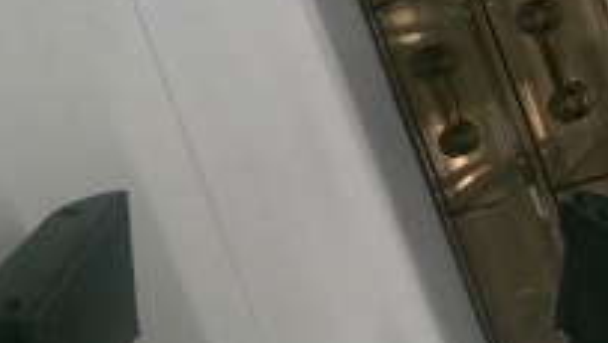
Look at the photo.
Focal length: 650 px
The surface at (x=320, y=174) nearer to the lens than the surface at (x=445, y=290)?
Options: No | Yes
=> Yes
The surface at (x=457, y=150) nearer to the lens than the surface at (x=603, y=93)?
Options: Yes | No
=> No
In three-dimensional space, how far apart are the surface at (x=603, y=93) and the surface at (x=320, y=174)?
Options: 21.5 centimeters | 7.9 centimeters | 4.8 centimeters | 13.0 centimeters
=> 7.9 centimeters
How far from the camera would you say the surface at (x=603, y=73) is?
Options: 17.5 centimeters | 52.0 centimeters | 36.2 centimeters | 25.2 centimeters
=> 17.5 centimeters
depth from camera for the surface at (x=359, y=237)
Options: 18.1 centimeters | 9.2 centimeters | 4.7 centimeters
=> 18.1 centimeters
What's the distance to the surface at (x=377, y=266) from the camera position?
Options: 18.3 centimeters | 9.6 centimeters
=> 18.3 centimeters
